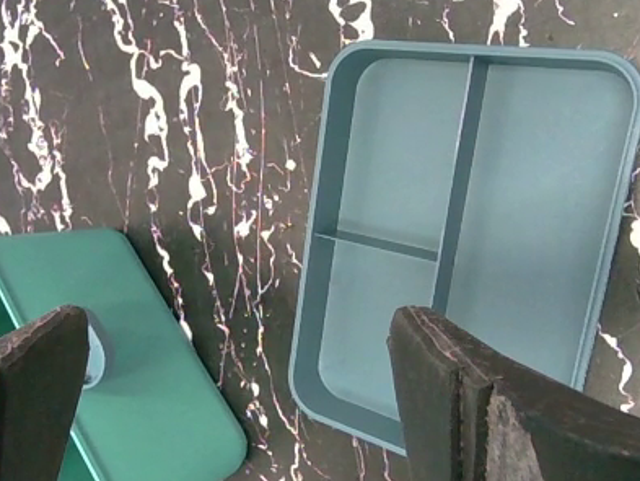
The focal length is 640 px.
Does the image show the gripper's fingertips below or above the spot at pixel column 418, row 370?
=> above
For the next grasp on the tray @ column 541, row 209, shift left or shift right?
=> right
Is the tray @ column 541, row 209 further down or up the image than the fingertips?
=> up
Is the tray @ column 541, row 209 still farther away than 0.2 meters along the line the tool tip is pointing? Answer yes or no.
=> no
